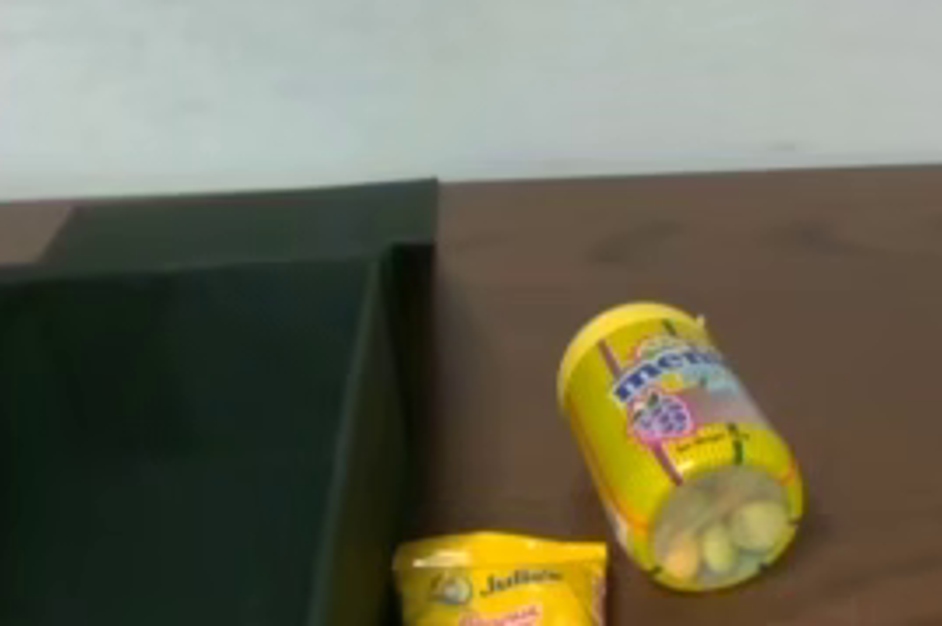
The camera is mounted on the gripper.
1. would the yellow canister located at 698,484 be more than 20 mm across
yes
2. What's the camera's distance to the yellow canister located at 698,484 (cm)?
approximately 31 cm
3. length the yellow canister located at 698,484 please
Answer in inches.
approximately 4 in
